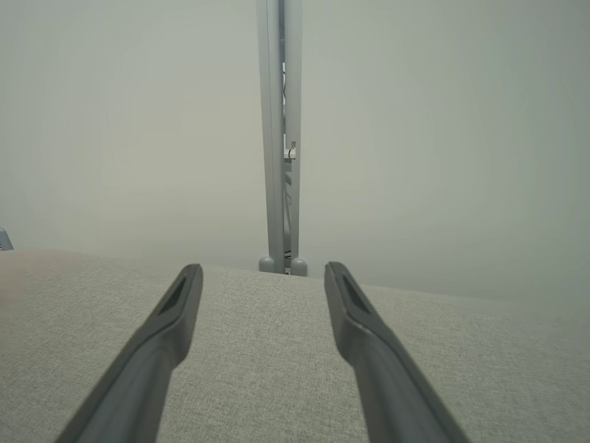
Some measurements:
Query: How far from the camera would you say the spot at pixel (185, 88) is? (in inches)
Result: 24.0 in
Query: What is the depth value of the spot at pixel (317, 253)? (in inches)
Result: 27.2 in
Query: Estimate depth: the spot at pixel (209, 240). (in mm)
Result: 729 mm
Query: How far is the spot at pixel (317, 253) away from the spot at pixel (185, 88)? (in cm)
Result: 44.1 cm
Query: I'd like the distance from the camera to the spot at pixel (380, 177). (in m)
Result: 0.598 m
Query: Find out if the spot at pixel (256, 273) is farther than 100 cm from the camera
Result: no
